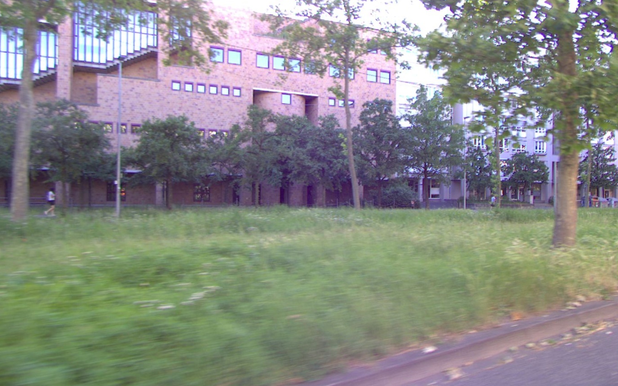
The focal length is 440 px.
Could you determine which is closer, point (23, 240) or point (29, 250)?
point (29, 250)

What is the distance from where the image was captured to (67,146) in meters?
26.5

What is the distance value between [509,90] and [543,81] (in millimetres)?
934

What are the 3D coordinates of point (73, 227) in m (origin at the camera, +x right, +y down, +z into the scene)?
(-6.59, 0.92, 12.91)

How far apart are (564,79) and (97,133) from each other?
22998mm

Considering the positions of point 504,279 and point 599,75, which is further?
point 599,75

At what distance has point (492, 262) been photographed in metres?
5.69

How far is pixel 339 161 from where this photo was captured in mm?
31894

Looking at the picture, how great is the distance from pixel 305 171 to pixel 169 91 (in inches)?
798

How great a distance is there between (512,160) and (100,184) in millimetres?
47810

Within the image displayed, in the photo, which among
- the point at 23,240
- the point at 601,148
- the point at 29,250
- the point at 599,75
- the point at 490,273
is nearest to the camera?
the point at 490,273

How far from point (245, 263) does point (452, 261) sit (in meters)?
2.66

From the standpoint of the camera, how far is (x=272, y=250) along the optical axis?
705cm

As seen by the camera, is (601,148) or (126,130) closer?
(126,130)

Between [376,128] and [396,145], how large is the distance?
2.59m

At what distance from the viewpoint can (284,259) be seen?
637 centimetres

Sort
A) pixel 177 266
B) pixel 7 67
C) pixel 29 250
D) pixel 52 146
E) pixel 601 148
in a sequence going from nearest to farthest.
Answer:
pixel 177 266 → pixel 29 250 → pixel 52 146 → pixel 7 67 → pixel 601 148

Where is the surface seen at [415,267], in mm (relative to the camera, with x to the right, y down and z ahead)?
(1235, 825, 5069)

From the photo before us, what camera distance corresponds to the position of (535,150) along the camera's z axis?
61.2 m

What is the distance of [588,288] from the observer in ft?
18.7

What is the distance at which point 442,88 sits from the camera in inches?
291

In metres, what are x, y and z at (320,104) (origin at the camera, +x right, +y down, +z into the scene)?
(1.34, -9.64, 50.19)

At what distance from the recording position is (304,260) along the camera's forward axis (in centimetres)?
631
